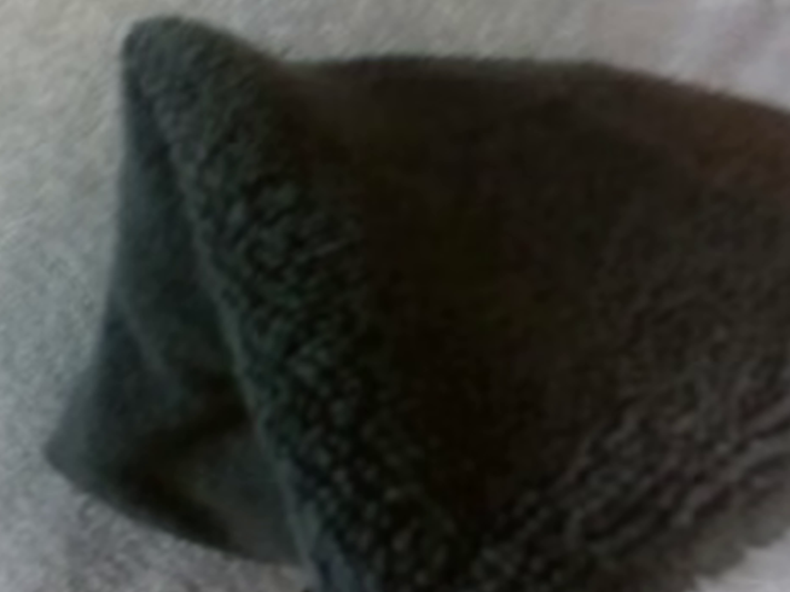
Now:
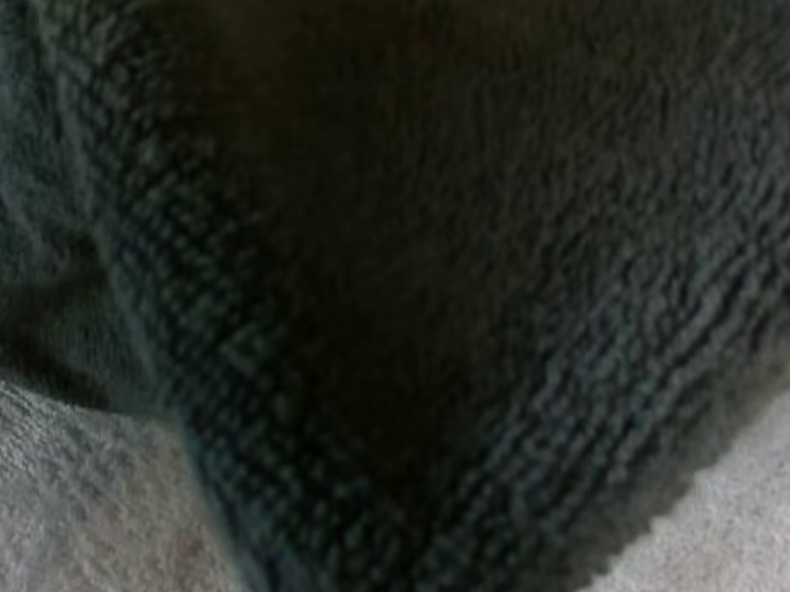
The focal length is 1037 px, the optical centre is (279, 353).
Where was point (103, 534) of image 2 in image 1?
out of view
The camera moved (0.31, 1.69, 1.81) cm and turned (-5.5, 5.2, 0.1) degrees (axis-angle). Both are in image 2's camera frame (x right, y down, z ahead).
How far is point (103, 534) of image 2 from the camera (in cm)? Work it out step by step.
Match in image 1: out of view, so can't triangulate
Depth ≈ 28.9 cm
